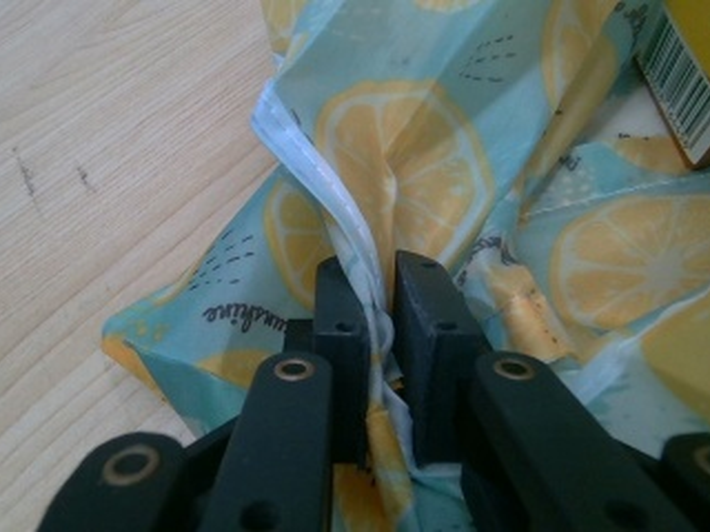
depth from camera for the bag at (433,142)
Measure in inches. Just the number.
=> 4.3
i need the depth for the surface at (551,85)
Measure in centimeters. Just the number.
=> 10.7
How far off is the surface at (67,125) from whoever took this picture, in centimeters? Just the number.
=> 18.3
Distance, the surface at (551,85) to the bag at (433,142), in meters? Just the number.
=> 0.028
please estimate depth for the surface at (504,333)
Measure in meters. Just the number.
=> 0.099
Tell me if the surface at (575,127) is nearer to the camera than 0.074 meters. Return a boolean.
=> False
